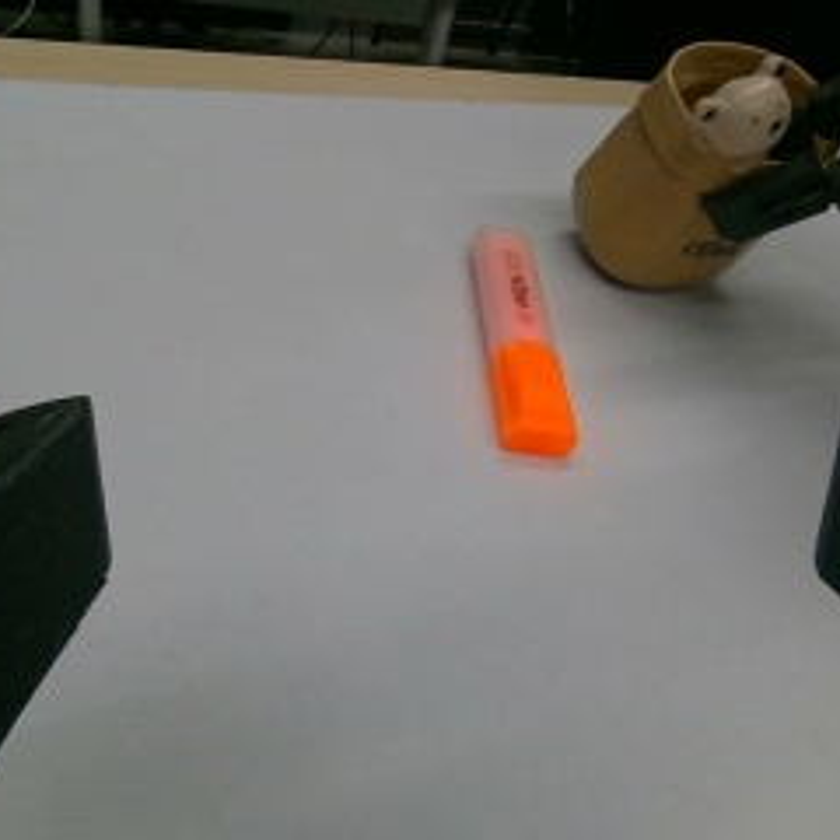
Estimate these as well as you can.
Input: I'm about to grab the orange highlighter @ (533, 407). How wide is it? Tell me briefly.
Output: The orange highlighter @ (533, 407) measures 2.3 cm across.
